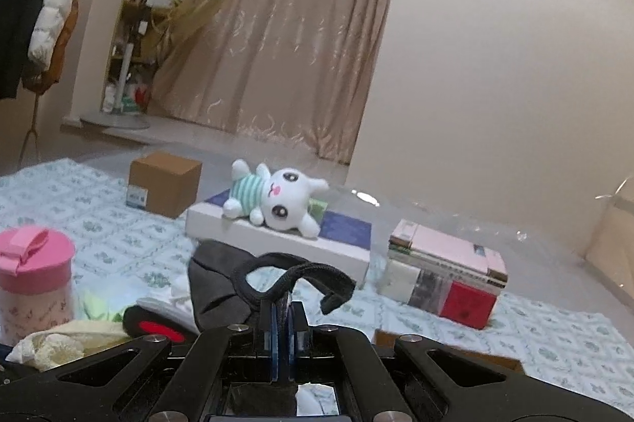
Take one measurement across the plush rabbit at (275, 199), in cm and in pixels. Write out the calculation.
Actual size ≈ 11.4 cm
Opposite edges: (269, 226), (282, 169)
Size in pixels = √((282 - 269)² + (226 - 169)²) = 58 px
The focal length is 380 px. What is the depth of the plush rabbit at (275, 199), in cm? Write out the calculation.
Depth = focal length · actual size / size in pixels = 380 · 11.4 / 58 = 74.7 cm
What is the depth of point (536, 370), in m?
0.504
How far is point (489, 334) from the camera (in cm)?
60.0
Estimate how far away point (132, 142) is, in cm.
170.0
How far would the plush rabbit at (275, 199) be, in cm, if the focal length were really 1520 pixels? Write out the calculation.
Depth = focal length · actual size / size in pixels = 1520 · 11.4 / 58 = 298.8 cm
